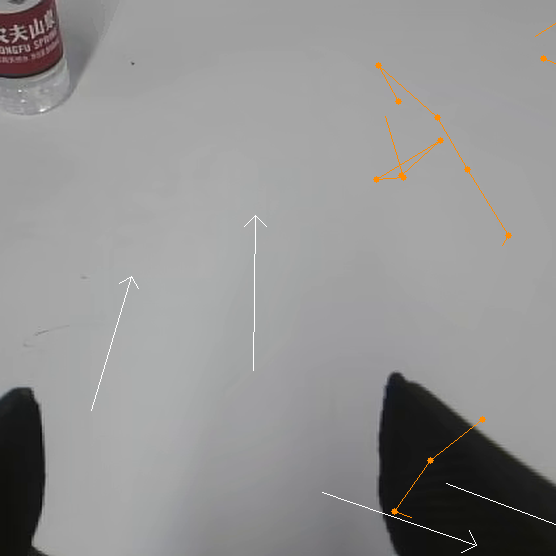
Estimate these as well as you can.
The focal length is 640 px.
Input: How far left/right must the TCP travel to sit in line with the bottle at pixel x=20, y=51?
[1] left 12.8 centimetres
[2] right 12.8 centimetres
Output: [1]
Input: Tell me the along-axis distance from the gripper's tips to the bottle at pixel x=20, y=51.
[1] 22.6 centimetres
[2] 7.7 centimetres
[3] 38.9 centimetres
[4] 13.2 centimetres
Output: [3]
